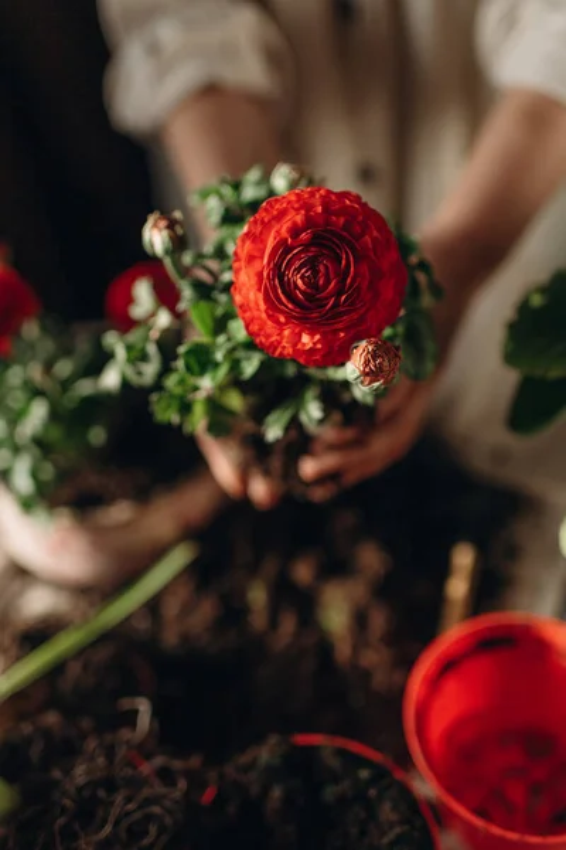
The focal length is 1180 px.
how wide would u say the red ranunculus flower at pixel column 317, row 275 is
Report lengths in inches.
about 3 in
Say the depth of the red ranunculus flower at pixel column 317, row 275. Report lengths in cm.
about 47 cm
